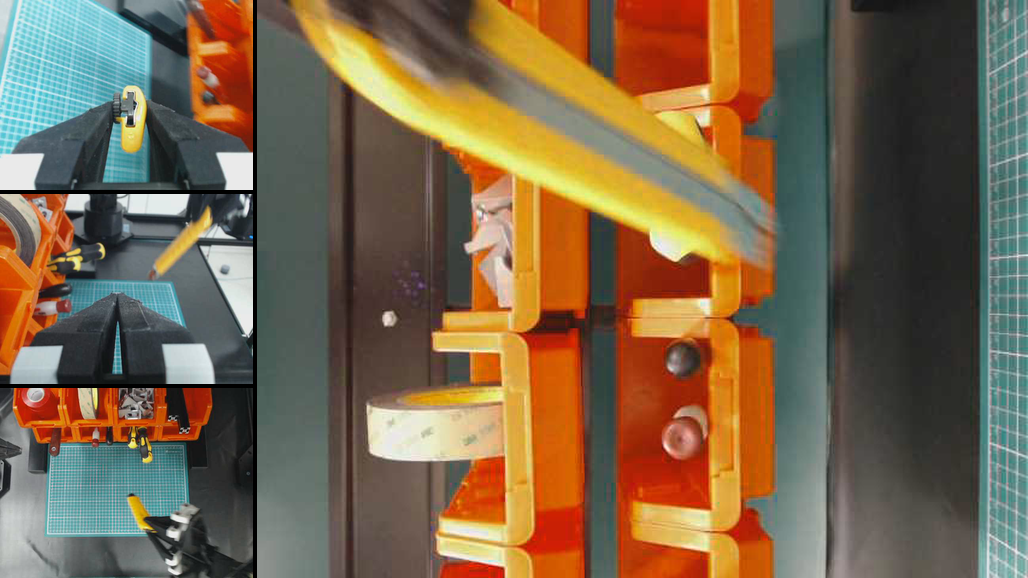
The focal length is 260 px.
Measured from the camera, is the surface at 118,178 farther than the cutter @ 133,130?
Yes
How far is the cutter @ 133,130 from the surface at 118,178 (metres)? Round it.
Roughly 0.34 m in a straight line.
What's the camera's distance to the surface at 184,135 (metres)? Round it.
Estimated at 0.09 m.
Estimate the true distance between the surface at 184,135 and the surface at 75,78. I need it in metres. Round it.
My estimate is 0.36 m.
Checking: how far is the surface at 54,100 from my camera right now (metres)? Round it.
Estimated at 0.40 m.
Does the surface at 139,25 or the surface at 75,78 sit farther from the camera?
The surface at 139,25 is more distant.
